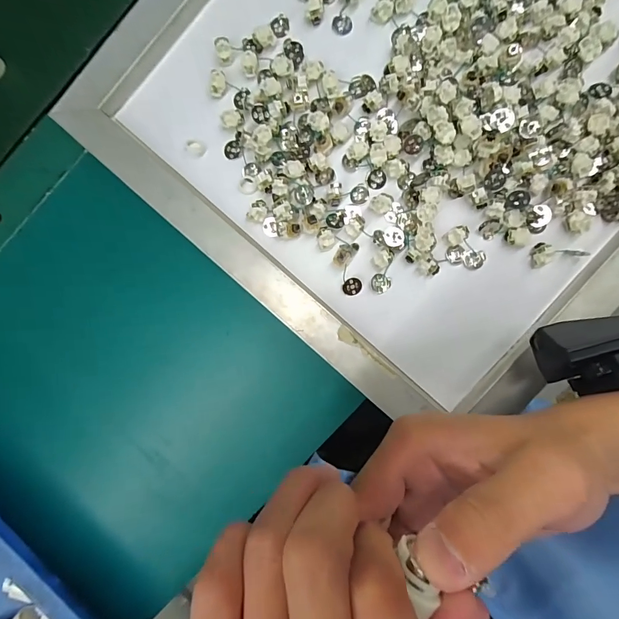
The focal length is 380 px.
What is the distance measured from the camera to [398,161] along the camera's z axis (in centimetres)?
28.4

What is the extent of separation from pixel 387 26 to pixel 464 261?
0.632ft

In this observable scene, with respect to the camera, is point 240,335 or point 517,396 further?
point 240,335

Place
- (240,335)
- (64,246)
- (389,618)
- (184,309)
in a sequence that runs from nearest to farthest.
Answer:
1. (389,618)
2. (64,246)
3. (184,309)
4. (240,335)

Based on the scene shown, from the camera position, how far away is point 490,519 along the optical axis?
12.3 cm

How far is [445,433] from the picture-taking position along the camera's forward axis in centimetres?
16.6

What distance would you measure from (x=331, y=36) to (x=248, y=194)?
0.457 ft

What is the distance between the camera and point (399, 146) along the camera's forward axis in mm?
285

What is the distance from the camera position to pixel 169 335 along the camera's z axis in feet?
1.486

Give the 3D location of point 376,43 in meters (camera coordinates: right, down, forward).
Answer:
(0.053, -0.209, 0.298)

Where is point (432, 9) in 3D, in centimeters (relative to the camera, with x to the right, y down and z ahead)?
(9.3, -22.6, 28.5)

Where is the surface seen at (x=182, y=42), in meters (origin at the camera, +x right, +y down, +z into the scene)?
(-0.097, -0.204, 0.290)

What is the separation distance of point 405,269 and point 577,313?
12.1cm

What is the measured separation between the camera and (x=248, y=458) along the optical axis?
0.504 metres

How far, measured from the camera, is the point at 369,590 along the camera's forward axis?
112mm

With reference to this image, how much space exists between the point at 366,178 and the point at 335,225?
4.5cm

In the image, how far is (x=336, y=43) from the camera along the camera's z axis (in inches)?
11.75

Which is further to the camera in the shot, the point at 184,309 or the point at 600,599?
the point at 184,309

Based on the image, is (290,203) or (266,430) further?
(266,430)

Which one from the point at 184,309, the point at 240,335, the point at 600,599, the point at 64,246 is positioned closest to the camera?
the point at 600,599

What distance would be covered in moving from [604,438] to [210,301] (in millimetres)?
409

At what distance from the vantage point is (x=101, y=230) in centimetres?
37.9

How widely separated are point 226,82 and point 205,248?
13.3 centimetres
